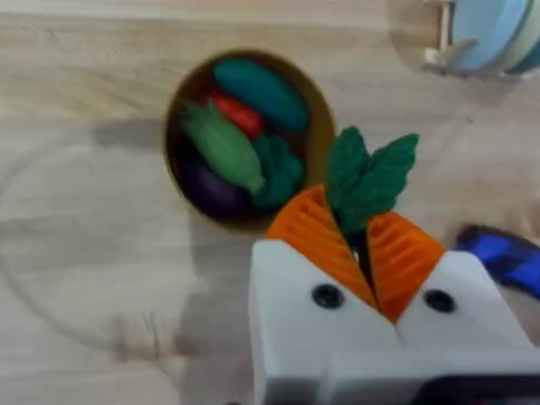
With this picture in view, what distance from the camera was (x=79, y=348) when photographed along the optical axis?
364mm

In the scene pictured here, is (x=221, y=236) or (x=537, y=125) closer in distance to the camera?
(x=221, y=236)

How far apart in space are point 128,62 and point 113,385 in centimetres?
31.2

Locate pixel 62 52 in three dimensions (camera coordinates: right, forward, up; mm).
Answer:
(-203, 388, 147)

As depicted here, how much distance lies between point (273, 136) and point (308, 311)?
0.269 metres

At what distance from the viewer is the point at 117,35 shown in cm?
40.3

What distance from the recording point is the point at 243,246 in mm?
412

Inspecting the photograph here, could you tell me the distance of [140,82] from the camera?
0.404 m

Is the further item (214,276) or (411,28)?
(411,28)

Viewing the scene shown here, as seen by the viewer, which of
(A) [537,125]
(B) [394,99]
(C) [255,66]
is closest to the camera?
(C) [255,66]

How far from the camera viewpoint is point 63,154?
379mm

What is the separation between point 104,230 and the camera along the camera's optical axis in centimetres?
38.1

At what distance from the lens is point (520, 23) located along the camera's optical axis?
0.382 m

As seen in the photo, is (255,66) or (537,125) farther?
(537,125)

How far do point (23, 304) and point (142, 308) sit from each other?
0.107m

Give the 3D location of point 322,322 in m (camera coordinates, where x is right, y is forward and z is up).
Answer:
(0.014, 0.110, -0.032)

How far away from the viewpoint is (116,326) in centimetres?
37.4

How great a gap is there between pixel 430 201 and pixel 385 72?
0.152 meters

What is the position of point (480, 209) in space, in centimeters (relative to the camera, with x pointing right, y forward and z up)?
(23.6, 48.2, -0.8)

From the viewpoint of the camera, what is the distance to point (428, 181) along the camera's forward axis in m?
0.470

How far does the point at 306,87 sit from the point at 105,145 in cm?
20.0

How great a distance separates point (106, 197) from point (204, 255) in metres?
0.111

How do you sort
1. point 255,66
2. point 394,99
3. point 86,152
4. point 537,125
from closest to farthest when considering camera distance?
point 255,66 → point 86,152 → point 394,99 → point 537,125
